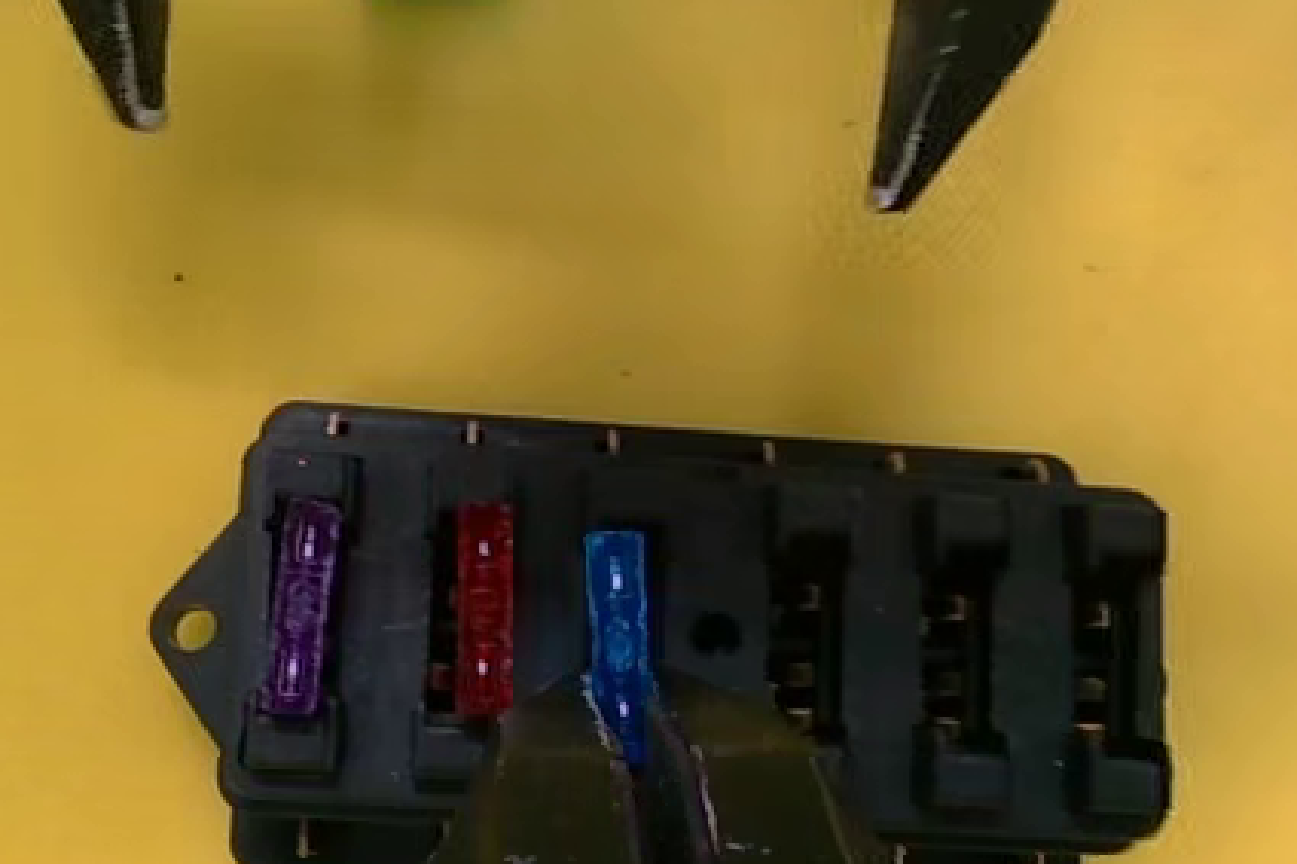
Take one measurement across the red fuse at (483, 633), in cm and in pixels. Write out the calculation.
True size ≈ 2.0 cm
Edge pixels: (483, 505), (483, 715)
Size in the image = 715 − 505 = 210 px
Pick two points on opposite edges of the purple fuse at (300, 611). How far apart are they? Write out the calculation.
True size ≈ 2.0 cm
Edge pixels: (289, 715), (313, 499)
Size in the image = √((313 − 289)² + (715 − 499)²) = 217 px
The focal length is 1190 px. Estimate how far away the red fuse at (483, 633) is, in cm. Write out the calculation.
Distance = focal length × true size ÷ size in the image = 1190 × 2.0 ÷ 210 = 11.3 cm
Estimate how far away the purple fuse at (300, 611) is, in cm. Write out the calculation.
Distance = focal length × true size ÷ size in the image = 1190 × 2.0 ÷ 217 = 11.0 cm
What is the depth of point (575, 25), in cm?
14.1
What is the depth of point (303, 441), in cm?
11.5
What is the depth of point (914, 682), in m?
0.116
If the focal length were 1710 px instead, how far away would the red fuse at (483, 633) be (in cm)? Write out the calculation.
Distance = focal length × true size ÷ size in the image = 1710 × 2.0 ÷ 210 = 16.3 cm
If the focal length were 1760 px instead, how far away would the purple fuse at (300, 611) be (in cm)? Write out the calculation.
Distance = focal length × true size ÷ size in the image = 1760 × 2.0 ÷ 217 = 16.2 cm
